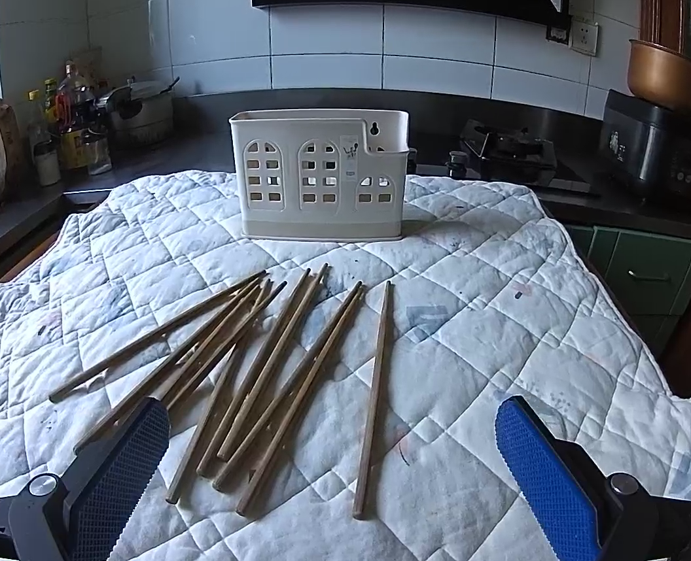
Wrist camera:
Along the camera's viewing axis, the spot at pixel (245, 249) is 44.7 cm out.
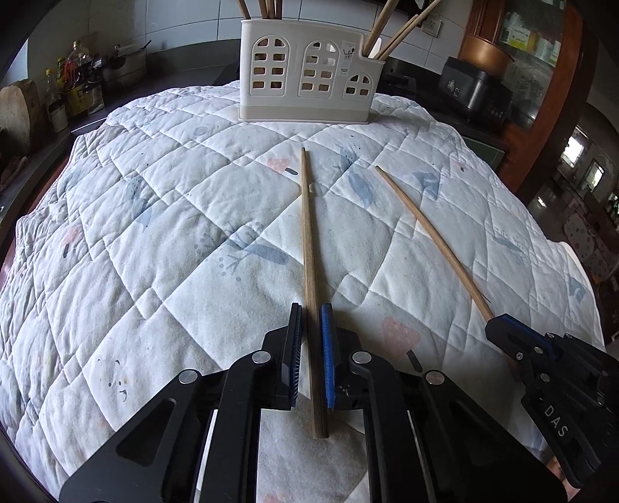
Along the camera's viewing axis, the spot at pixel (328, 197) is 19.3 cm out.
